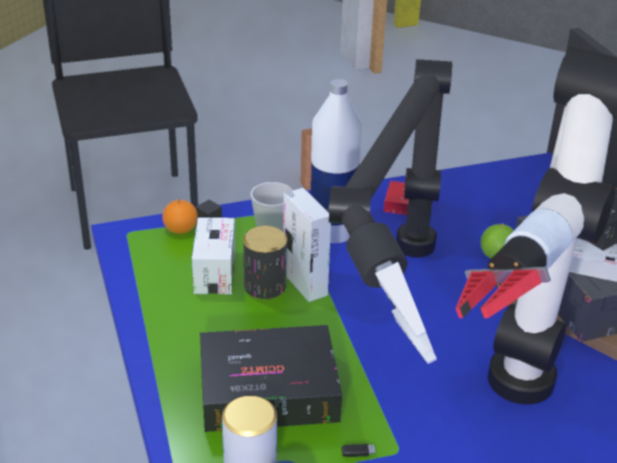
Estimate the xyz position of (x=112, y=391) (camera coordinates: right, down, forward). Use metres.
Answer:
(-0.565, 0.460, 2.819)

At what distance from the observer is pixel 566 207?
1235mm

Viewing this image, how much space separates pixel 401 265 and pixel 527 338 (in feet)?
0.746

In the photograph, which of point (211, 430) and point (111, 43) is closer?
point (211, 430)

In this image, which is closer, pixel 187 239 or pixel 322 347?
pixel 322 347

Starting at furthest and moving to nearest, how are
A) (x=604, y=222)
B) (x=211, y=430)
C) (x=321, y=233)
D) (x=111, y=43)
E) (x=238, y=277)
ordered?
1. (x=111, y=43)
2. (x=238, y=277)
3. (x=321, y=233)
4. (x=211, y=430)
5. (x=604, y=222)

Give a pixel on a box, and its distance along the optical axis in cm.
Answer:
[214, 256], 166.5 cm

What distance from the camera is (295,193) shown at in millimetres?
1658

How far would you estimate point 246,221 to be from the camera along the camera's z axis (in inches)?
74.19

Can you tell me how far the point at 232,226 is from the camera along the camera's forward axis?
1738mm

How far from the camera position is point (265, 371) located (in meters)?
1.465

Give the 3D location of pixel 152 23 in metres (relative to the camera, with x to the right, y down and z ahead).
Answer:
(-0.540, -0.720, 3.391)

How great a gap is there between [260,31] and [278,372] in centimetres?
361.9

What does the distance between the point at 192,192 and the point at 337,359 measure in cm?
187.5

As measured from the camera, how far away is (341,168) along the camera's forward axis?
174.0 cm

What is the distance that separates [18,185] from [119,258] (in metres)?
2.053

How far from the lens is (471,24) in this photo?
193.46 inches

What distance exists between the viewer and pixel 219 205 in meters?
1.862
